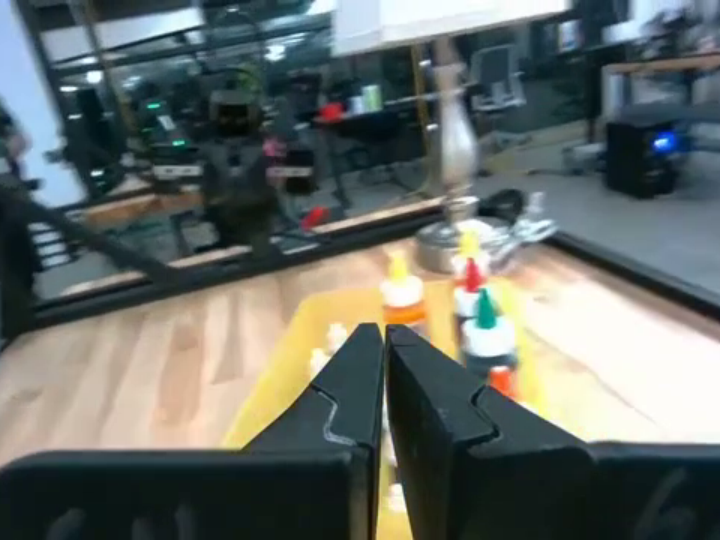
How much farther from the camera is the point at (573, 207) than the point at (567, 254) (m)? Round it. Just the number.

2.8

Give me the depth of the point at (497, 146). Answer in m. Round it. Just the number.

5.1

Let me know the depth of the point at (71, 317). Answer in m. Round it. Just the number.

0.7

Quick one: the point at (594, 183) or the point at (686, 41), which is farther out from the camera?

point at (594, 183)

